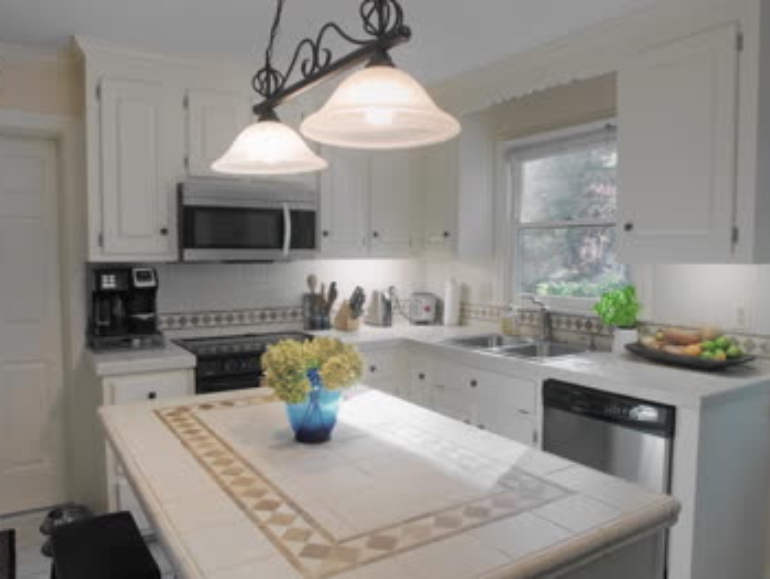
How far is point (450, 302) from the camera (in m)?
4.086
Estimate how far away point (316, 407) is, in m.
1.659
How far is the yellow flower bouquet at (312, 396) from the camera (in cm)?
163.1
